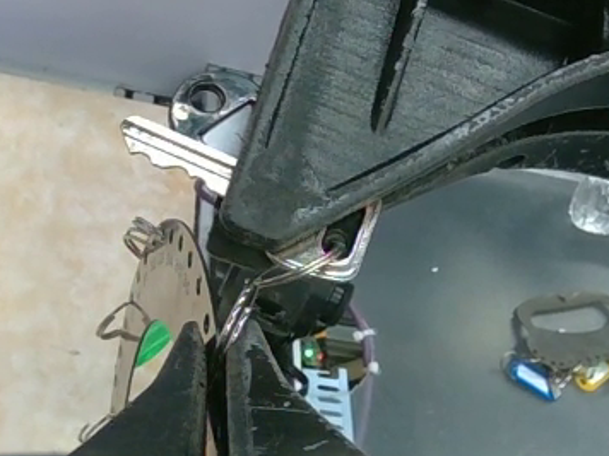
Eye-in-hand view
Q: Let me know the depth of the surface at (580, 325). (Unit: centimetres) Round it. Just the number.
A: 72
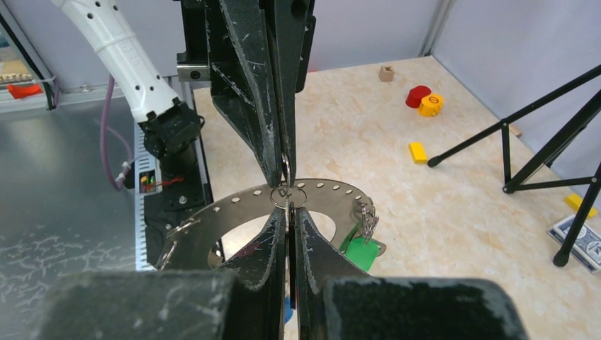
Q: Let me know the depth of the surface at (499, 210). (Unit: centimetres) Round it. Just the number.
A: 58
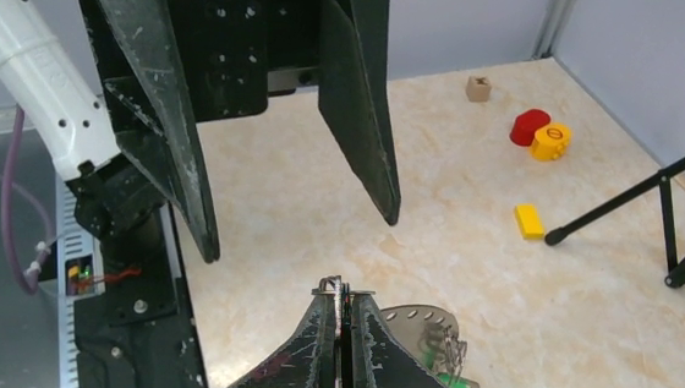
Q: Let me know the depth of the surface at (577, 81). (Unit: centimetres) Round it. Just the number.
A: 95
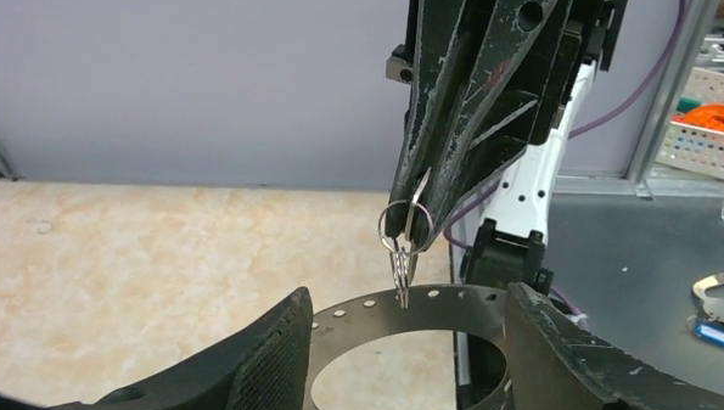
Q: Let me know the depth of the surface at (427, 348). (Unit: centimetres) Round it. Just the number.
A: 58
